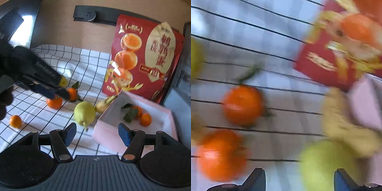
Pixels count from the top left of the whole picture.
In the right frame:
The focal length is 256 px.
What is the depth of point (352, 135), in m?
0.267
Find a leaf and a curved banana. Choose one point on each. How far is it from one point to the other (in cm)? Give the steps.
Leaf: at (250, 74), depth: about 27.9 cm
Curved banana: at (349, 126), depth: about 28.1 cm
Offset in the image plane: about 12.5 cm
Depth offset = 28.1 - 27.9 = 0.2 cm
Distance = sqrt(offset in the image plane^2 + depth offset^2) = sqrt(12.5^2 + 0.2^2) = 12.5 cm
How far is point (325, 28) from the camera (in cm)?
35.5
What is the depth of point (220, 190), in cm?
9.3
